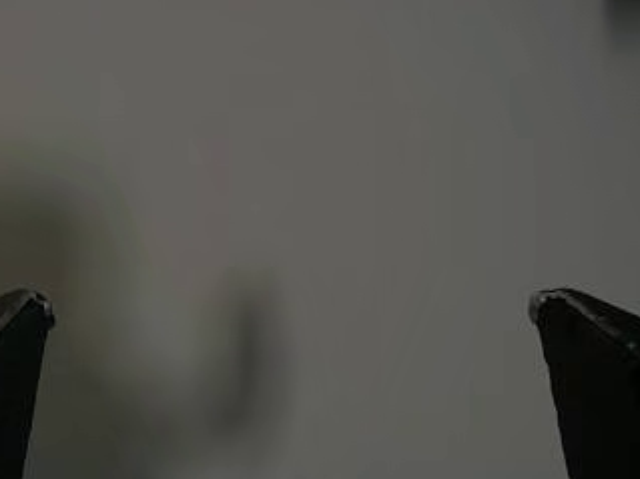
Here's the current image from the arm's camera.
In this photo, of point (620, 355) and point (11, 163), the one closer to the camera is point (620, 355).
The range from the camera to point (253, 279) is 21.2 cm.
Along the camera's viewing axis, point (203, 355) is 20.4 cm out.
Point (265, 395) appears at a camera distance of 20.4 cm.
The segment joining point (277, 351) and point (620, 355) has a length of 12.8 cm.
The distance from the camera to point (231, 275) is 21.1 cm.
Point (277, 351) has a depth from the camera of 20.7 cm.
